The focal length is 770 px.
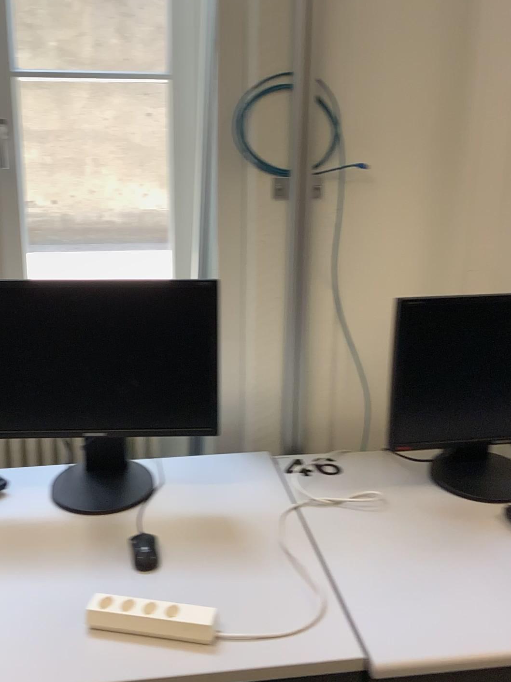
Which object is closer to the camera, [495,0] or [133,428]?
[133,428]

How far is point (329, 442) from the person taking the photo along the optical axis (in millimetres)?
2186

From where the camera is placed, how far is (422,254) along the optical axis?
209cm

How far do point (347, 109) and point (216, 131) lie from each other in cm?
34

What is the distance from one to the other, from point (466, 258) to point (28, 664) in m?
1.45

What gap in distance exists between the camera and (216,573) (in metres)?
1.52

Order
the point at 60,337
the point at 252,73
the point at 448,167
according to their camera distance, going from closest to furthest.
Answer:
1. the point at 60,337
2. the point at 252,73
3. the point at 448,167

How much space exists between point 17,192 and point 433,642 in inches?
69.2

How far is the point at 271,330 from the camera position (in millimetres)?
2054

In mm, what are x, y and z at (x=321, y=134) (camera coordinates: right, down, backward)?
(167, -519, -1925)

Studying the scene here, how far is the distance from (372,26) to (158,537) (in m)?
1.32

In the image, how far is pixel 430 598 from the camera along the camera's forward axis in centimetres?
147

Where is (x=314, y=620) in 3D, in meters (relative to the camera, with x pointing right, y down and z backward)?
(0.10, 0.50, -1.40)

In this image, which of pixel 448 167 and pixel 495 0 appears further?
pixel 448 167

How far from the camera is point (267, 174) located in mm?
1935

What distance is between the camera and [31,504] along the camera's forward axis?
177cm

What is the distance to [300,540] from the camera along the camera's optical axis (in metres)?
1.64

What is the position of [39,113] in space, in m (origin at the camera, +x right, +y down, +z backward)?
(-1.19, -1.25, -4.12)

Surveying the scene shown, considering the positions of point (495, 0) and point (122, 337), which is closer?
point (122, 337)

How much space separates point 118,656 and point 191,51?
1700 millimetres

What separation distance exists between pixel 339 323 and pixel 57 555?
955 mm

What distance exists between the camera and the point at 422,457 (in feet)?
6.69

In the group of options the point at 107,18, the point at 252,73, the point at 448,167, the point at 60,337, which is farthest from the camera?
the point at 107,18
